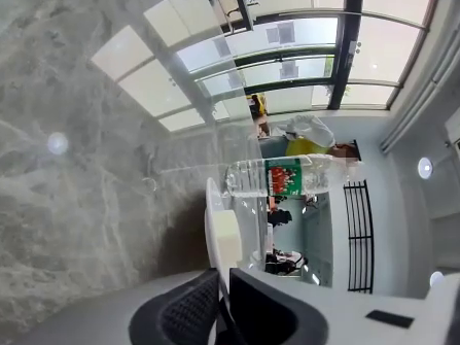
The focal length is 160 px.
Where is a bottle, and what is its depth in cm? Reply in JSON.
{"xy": [305, 173], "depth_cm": 22.8}
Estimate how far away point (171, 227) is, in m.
0.133
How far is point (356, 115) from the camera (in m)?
3.148
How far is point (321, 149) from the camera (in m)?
1.310
